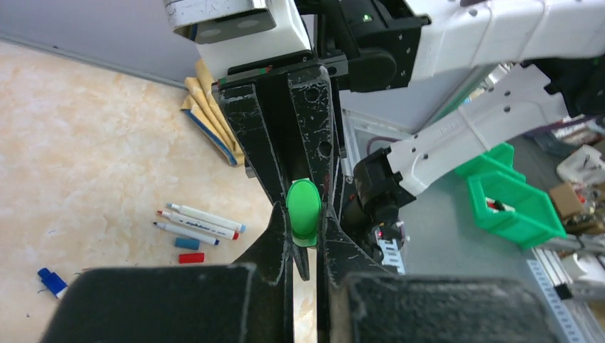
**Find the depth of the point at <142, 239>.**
15 inches

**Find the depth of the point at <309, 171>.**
7 inches

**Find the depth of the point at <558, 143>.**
138 inches

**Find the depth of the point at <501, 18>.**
9 inches

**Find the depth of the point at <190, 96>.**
20 inches

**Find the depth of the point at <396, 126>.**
31 inches

